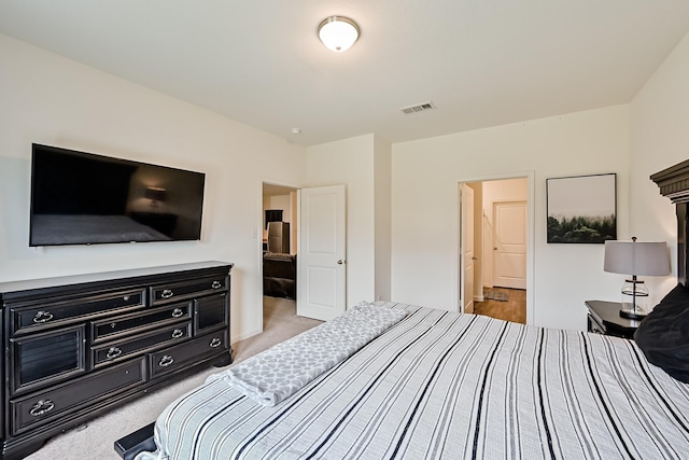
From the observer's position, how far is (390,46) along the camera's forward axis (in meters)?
2.11

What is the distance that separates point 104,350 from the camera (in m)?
2.10

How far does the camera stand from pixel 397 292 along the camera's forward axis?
4.46m

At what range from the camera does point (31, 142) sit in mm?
2111

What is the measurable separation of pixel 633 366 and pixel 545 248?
2.30m

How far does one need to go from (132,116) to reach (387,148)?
3.05 m

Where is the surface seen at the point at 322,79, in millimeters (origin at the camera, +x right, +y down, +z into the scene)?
(-187, -1280, 2541)

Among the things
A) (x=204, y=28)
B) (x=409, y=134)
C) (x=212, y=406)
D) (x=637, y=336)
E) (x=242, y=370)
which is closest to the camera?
(x=212, y=406)

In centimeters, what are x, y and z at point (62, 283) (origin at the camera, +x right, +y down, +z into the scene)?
(-182, 35, 194)

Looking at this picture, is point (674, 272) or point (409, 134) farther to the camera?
point (409, 134)

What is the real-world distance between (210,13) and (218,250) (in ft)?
7.41

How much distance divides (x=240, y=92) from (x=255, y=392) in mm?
2598

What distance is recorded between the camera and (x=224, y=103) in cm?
307

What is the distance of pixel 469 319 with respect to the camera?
2.16m

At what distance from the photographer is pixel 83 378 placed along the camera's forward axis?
1992 mm

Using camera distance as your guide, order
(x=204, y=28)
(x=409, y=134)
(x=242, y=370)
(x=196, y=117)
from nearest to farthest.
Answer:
1. (x=242, y=370)
2. (x=204, y=28)
3. (x=196, y=117)
4. (x=409, y=134)

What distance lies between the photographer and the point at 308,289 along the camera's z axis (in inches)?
177

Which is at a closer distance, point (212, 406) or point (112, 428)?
point (212, 406)

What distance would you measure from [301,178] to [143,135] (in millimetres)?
2212

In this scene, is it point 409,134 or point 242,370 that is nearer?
point 242,370

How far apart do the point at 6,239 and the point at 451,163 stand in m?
4.33

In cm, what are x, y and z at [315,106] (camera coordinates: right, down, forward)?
(-30, -128, 310)

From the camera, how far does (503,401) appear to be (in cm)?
112
